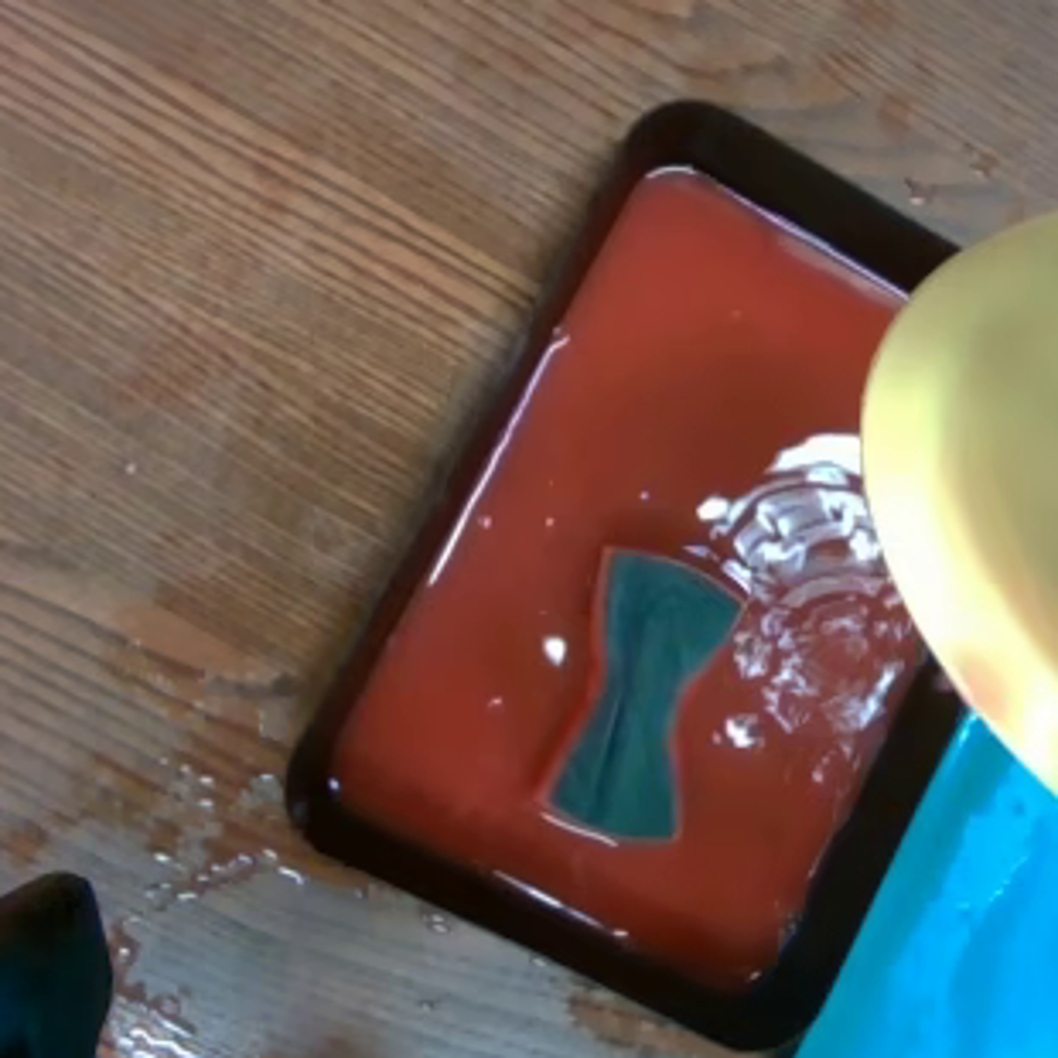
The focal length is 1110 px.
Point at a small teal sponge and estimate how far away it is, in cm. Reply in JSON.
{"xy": [643, 697], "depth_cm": 38.9}
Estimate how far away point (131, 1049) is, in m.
0.364
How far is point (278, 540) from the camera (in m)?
0.378
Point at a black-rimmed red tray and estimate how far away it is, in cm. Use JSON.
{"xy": [656, 373], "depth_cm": 39.5}
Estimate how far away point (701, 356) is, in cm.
39.7
